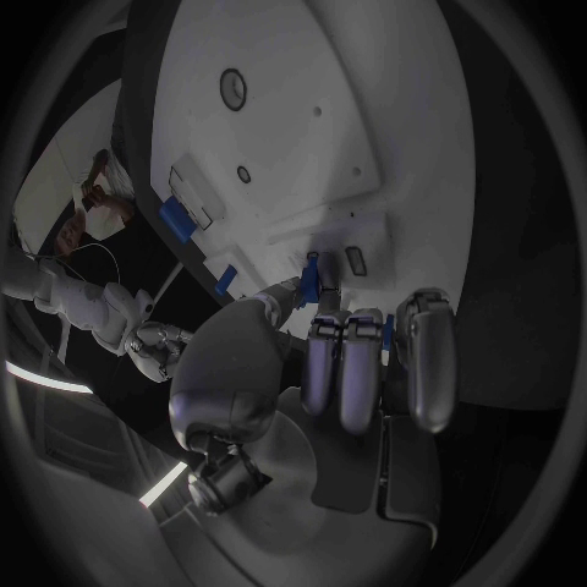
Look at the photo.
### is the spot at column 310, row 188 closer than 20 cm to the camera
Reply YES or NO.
YES

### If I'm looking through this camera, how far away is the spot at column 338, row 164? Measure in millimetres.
75 mm

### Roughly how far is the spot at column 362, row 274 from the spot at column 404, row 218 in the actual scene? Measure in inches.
1.9 in

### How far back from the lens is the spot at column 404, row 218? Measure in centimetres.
8.2 cm

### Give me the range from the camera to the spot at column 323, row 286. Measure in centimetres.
13.0 cm

